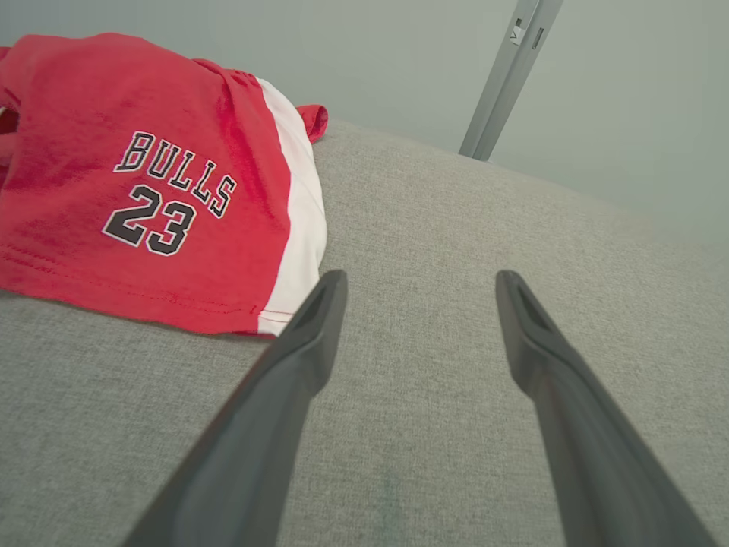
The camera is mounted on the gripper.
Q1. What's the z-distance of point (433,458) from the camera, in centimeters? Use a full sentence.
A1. The depth of point (433,458) is 17.0 centimeters.

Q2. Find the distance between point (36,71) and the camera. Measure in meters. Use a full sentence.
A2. The range from the camera to point (36,71) is 0.187 meters.

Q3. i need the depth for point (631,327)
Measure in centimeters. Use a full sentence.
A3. From the viewpoint of this photo, point (631,327) is 25.0 centimeters away.

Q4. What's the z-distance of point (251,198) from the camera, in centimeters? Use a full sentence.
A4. Point (251,198) appears at a camera distance of 23.6 centimeters.

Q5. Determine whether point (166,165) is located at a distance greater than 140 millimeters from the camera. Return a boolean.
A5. true

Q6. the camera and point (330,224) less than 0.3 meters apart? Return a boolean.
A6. true

